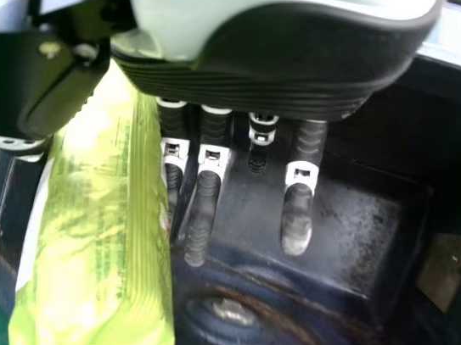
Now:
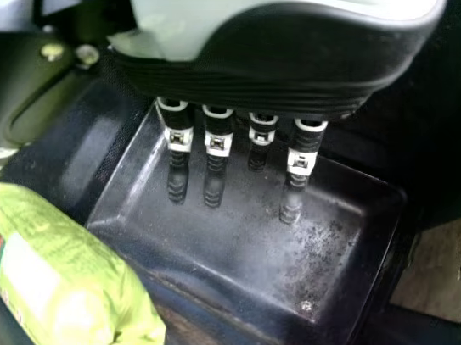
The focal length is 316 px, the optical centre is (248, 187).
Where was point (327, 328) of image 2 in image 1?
[375, 301]
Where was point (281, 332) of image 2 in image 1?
[340, 307]
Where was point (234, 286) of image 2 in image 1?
[301, 274]
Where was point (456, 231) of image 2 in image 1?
[452, 243]
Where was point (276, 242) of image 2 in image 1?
[331, 237]
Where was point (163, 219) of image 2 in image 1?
[238, 225]
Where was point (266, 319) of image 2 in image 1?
[328, 298]
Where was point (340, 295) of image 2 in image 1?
[385, 275]
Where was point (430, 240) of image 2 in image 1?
[441, 243]
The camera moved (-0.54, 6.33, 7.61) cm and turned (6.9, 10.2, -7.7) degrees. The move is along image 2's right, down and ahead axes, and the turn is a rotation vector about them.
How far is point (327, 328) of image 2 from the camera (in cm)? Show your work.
In image 1: (375, 301)
Lens distortion: too large to triangulate
Depth ≈ 28.1 cm
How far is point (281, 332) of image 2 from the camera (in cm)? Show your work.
In image 1: (340, 307)
Lens distortion: too large to triangulate
Depth ≈ 28.1 cm
